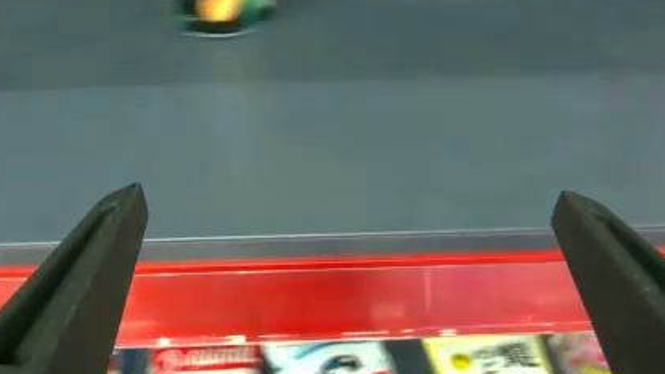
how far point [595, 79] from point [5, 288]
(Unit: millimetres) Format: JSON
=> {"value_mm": 311}
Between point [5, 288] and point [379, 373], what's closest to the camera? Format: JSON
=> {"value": "point [5, 288]"}
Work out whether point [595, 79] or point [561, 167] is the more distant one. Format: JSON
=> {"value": "point [595, 79]"}
